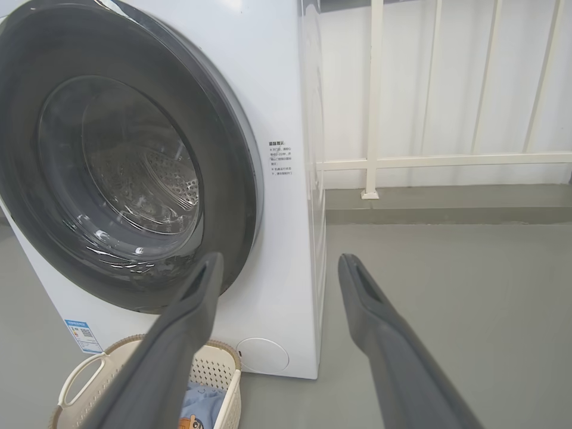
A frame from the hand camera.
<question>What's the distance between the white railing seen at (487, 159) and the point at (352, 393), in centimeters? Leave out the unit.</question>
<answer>105.8</answer>
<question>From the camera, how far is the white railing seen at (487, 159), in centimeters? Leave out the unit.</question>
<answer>119.3</answer>
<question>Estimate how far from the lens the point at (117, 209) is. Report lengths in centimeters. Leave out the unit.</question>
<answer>53.8</answer>
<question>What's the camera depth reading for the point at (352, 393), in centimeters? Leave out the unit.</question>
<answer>57.4</answer>
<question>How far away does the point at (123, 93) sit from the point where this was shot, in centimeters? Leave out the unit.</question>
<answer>40.7</answer>
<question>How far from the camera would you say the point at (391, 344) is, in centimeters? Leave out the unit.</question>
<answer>7.1</answer>
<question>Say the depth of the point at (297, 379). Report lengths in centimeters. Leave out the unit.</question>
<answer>60.8</answer>
